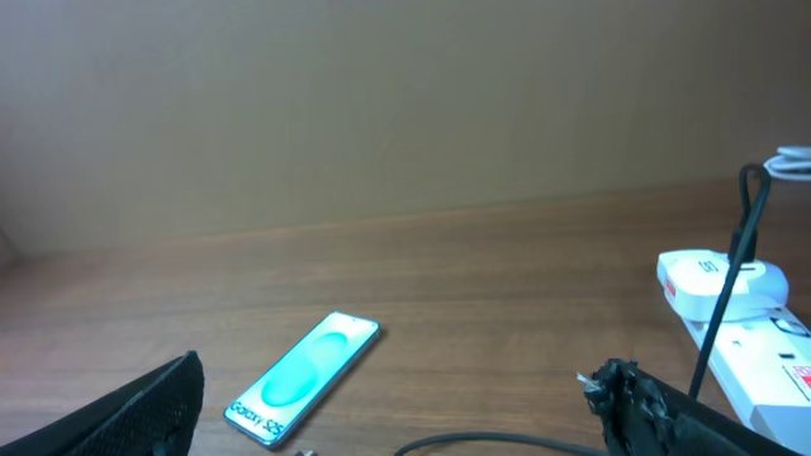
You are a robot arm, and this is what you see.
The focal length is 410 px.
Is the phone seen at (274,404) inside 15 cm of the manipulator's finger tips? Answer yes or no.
No
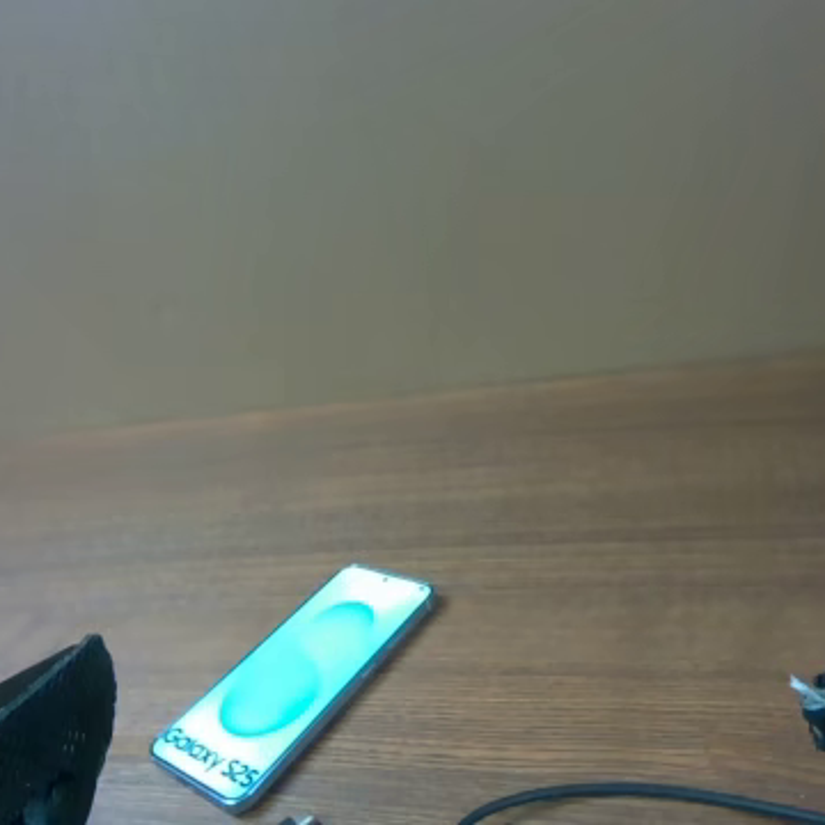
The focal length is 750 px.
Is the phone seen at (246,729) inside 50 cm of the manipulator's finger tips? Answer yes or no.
Yes
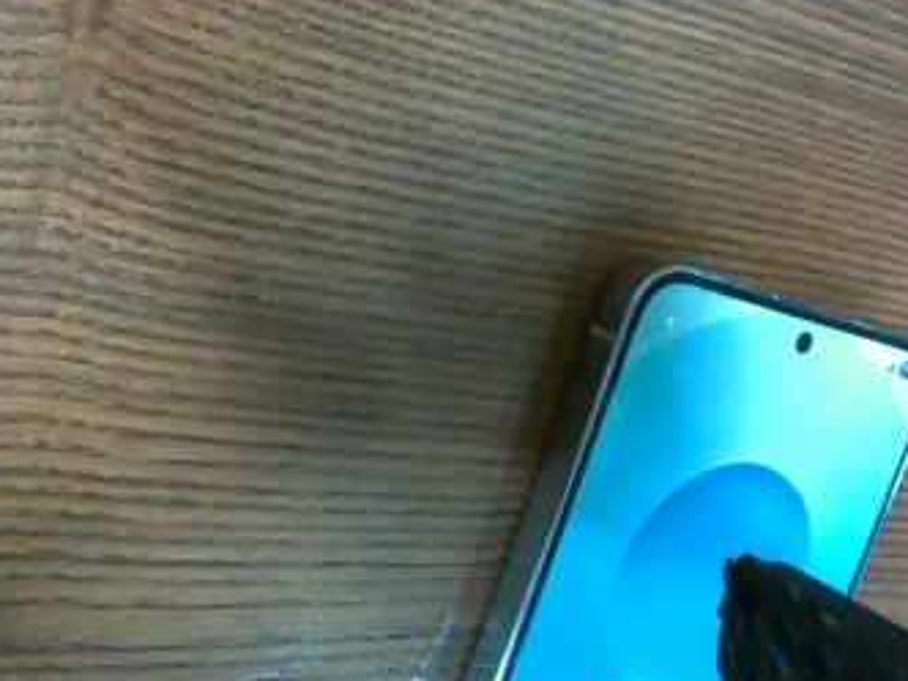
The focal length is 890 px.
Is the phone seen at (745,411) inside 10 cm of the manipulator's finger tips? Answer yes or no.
Yes
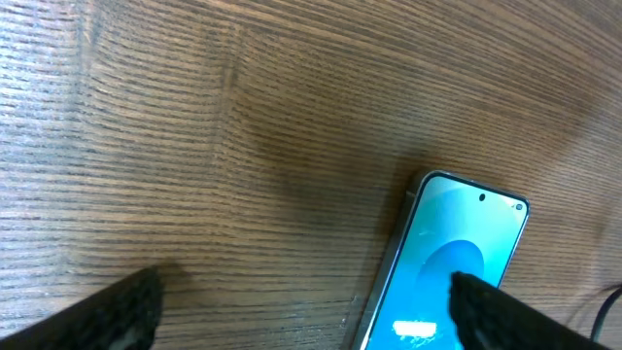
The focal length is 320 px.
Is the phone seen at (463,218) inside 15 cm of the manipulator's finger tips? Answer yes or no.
Yes
